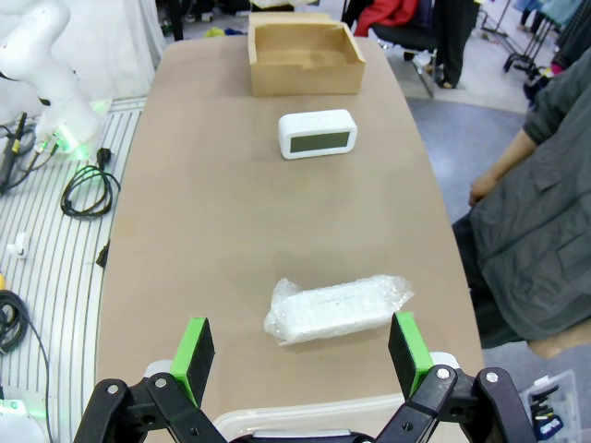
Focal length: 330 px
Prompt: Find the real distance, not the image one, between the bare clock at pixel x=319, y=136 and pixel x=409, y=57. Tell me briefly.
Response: Estimated: 2.237 metres.

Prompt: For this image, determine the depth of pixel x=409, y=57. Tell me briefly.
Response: Estimated at 2.287 metres.

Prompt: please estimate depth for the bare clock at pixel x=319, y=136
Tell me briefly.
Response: Maybe 0.572 metres.

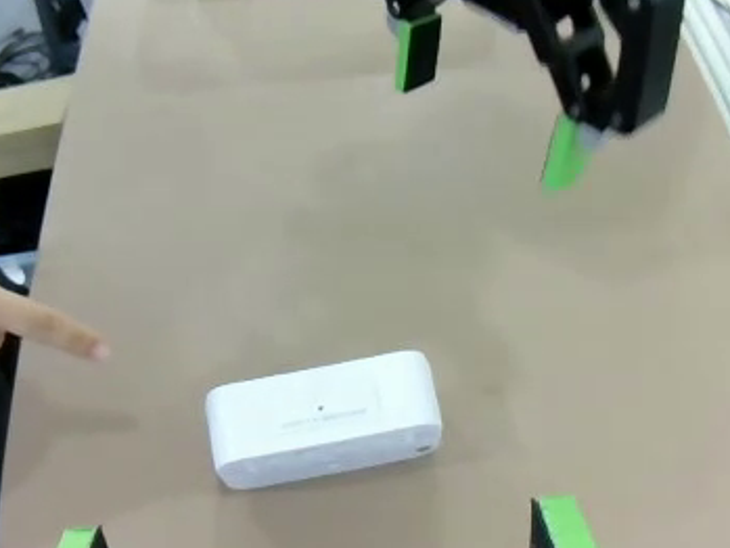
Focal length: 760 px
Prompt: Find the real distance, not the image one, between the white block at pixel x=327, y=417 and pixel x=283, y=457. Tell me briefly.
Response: Estimated: 0.034 metres.

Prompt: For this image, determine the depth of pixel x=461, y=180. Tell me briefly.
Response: Estimated at 0.598 metres.

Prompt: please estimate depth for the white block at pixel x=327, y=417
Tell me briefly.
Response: Maybe 0.422 metres.

